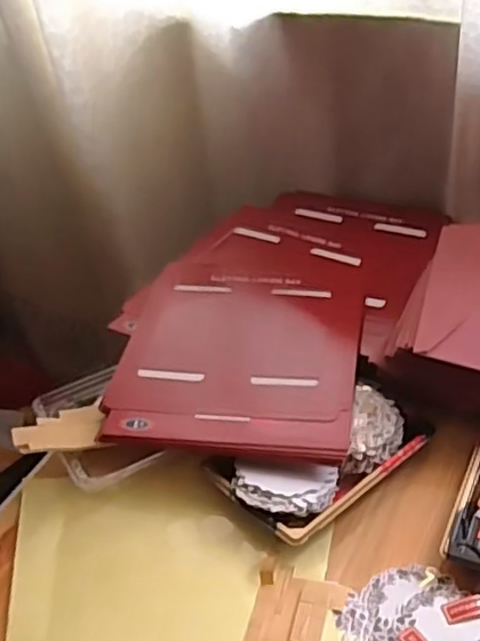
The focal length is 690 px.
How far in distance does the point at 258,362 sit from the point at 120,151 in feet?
1.36

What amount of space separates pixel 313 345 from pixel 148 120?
16.83 inches

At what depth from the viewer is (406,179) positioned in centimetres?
84.5

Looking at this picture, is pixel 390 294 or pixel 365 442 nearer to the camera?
pixel 365 442

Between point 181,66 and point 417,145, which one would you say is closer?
point 417,145

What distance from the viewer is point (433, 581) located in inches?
17.74

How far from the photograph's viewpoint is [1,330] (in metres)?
1.33

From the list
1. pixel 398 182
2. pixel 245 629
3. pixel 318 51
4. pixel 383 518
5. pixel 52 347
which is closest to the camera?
pixel 245 629

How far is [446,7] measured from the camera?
0.70m

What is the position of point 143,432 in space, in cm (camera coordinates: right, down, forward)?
(-7.6, 9.0, 54.3)

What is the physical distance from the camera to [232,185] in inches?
36.10

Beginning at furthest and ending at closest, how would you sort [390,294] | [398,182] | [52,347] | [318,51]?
[52,347] → [398,182] → [318,51] → [390,294]

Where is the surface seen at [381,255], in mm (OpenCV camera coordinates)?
(150, -66, 741)

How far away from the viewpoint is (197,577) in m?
0.48

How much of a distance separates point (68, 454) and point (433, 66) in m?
0.52

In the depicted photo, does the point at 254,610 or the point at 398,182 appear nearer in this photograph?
the point at 254,610

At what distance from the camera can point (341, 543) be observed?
49.1cm

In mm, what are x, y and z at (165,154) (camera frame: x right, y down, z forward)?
(-93, -204, 931)

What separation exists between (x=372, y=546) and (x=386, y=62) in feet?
1.65

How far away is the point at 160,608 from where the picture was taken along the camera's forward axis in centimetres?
46.0

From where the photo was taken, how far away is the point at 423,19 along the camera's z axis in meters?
0.70

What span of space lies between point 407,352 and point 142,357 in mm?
229

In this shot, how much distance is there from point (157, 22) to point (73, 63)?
10.7 cm
